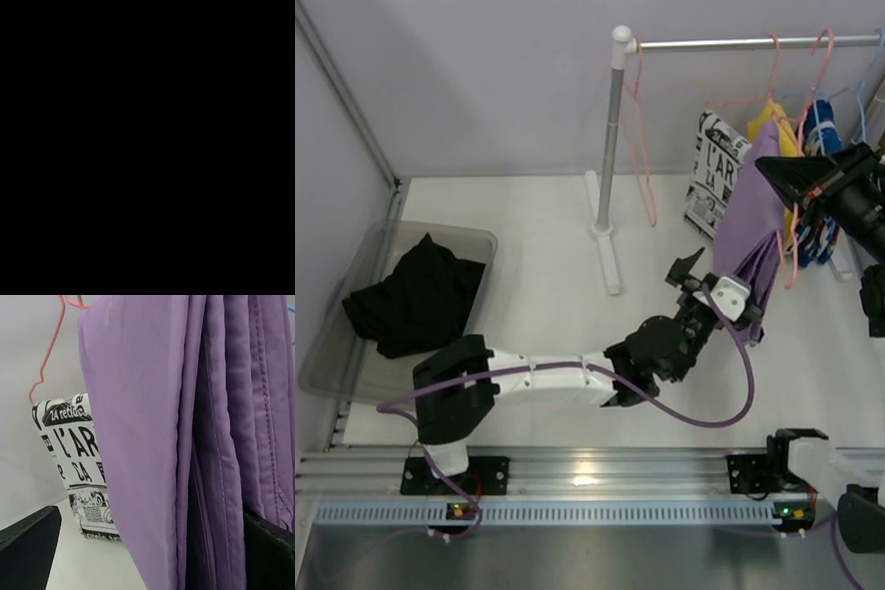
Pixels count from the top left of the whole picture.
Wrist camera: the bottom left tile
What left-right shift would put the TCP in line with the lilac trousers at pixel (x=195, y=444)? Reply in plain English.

Looks like 2.2 centimetres to the right.

